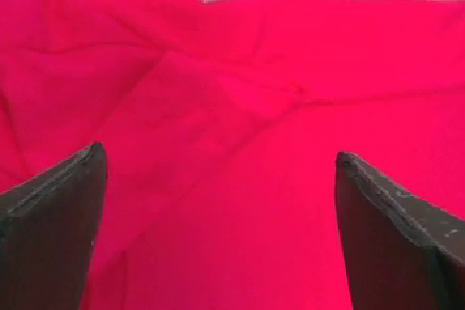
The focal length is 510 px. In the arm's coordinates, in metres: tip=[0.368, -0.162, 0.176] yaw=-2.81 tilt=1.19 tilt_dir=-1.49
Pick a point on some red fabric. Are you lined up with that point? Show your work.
Red fabric: at (222, 106)
Where the gripper would land if lowered vertically: (78, 189)
Gap right in the picture ≈ 0.085 m
Gap up in the picture ≈ 0.056 m
Picture right, in the arm's axes = (cos(yaw), sin(yaw)) = (cos(-2.81), sin(-2.81)) = (-0.946, -0.326)
Picture up, in the arm's axes = (-sin(yaw), cos(yaw)) = (0.326, -0.946)
Move = gap right * picture right + gap up * picture up = 0.085 * (-0.946, -0.326) + 0.056 * (0.326, -0.946) = (-0.062, -0.081) m
Goal = tip + move = (0.368, -0.162) + (-0.062, -0.081) = (0.306, -0.243) m
Length of the move = sqrt((-0.062)^2 + (-0.081)^2) = 0.102 m
Lined up (within 0.02 m)? 0.102 >= 0.02, so no
